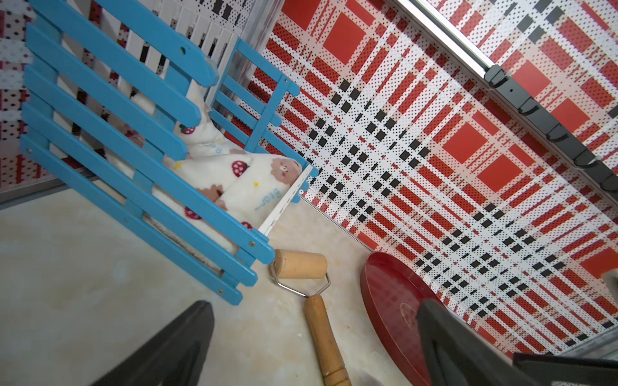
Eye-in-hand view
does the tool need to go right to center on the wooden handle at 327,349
Yes
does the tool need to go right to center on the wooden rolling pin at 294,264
No
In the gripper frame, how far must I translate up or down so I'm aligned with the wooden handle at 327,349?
In gripper coordinates, the vertical correction needed to align with the wooden handle at 327,349 is 20.2 cm down.
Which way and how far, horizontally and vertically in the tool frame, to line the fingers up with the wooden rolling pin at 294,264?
Aligning the claw with the wooden rolling pin at 294,264 in the gripper's own frame takes 2.6 cm to the left and 15.4 cm down.
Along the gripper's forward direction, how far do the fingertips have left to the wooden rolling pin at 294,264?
To be level with the wooden rolling pin at 294,264, the gripper must still advance 18.4 cm.
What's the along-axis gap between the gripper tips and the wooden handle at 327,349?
The forward offset of the wooden handle at 327,349 from the gripper's fingertips along the gripper's axis is 9.7 cm.
